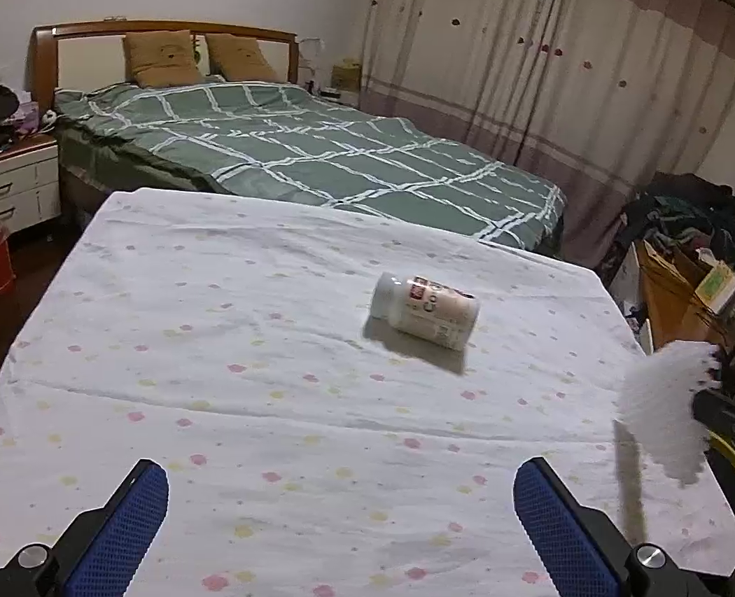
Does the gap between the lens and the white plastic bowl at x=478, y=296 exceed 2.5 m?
White plastic bowl not found.

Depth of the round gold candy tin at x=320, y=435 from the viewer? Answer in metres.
Round gold candy tin not found.

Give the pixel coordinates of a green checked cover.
x=312, y=160

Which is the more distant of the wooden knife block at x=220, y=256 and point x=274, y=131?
No wooden knife block in view.

